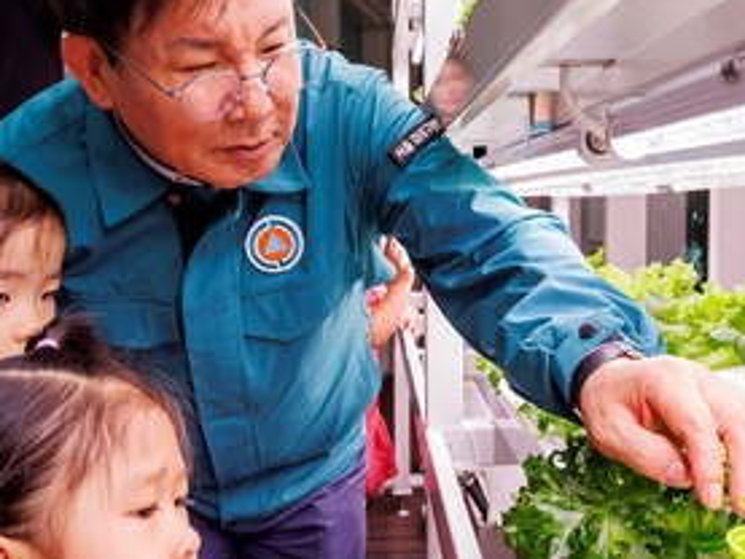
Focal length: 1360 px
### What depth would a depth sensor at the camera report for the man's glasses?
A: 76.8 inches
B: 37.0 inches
B: 37.0 inches

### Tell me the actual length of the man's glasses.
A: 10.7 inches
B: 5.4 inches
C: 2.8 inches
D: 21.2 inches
B: 5.4 inches

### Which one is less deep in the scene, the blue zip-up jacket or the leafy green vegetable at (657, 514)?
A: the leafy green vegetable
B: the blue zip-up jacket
A: the leafy green vegetable

